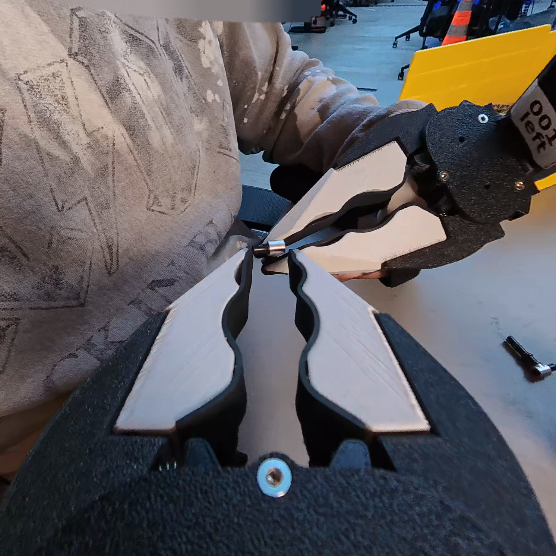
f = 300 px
viewer distance to the spot at 420,54: 38.7 cm
sensor-to-spot at 133,365 distance: 7.7 cm
the spot at 489,237 camera range: 16.9 cm
